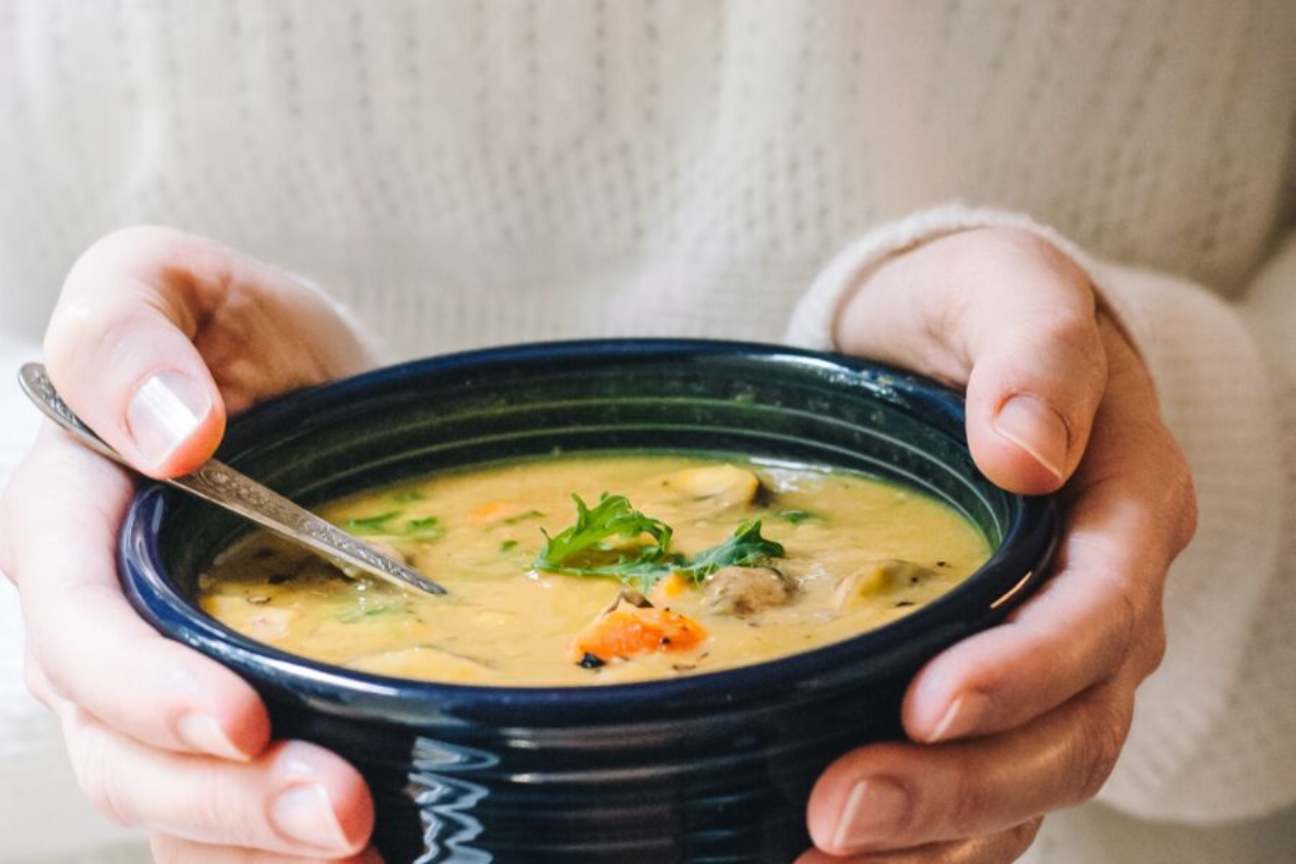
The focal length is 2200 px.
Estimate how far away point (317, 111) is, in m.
0.506
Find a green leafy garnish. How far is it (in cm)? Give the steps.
Location: (641, 556)
Edges: (546, 542), (782, 553)
Apparent size = √((782 − 546)² + (553 − 542)²) = 236 px
Actual size ≈ 3.8 cm
Depth = focal length × actual size / apparent size = 2200 × 3.8 / 236 = 35.4 cm
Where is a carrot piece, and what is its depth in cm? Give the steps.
Location: (637, 634)
Edges: (572, 642), (703, 627)
Apparent size = √((703 − 572)² + (642 − 627)²) = 132 px
Actual size ≈ 1.9 cm
Depth = focal length × actual size / apparent size = 2200 × 1.9 / 132 = 31.7 cm
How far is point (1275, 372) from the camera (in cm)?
47.2
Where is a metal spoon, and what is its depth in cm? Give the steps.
Location: (238, 496)
Edges: (19, 380), (442, 594)
Apparent size = √((442 − 19)² + (594 − 380)²) = 474 px
Actual size ≈ 7.5 cm
Depth = focal length × actual size / apparent size = 2200 × 7.5 / 474 = 34.8 cm
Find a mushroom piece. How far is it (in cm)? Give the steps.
Location: (876, 581)
Edges: (833, 596), (929, 568)
Apparent size = √((929 − 833)² + (596 − 568)²) = 100 px
Actual size ≈ 1.5 cm
Depth = focal length × actual size / apparent size = 2200 × 1.5 / 100 = 33.0 cm
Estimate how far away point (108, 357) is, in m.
0.353
